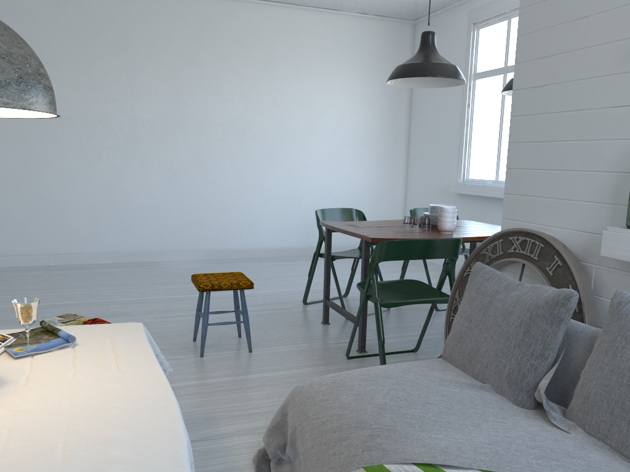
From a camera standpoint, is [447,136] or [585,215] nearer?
[585,215]

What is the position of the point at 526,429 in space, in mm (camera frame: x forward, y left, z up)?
(1944, -755, -656)

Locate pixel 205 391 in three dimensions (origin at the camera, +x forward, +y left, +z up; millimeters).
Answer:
(3473, 699, -926)

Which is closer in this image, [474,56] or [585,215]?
[585,215]

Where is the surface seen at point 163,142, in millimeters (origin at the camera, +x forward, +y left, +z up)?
(7509, 2088, 1419)

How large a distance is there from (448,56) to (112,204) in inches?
201

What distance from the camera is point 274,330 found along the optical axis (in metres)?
4.75

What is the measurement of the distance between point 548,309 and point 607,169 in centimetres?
84

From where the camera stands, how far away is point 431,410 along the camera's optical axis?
6.83 ft

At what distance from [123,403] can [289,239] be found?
6718mm

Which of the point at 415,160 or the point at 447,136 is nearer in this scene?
the point at 447,136

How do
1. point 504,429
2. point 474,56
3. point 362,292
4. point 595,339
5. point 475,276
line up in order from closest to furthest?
point 504,429 → point 595,339 → point 475,276 → point 362,292 → point 474,56

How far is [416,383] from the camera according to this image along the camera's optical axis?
7.58ft

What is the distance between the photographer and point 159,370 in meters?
1.95

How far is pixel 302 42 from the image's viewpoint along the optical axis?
797cm

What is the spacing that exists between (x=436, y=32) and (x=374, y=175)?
228 cm

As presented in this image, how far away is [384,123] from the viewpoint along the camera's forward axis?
8.63 meters

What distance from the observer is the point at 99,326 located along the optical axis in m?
2.43

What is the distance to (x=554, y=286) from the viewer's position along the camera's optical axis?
2.74 metres

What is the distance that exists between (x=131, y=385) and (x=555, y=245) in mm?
2103

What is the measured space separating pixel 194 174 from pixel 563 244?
586cm

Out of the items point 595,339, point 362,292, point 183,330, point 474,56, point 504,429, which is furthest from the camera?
point 474,56

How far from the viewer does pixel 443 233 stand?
4.41 m
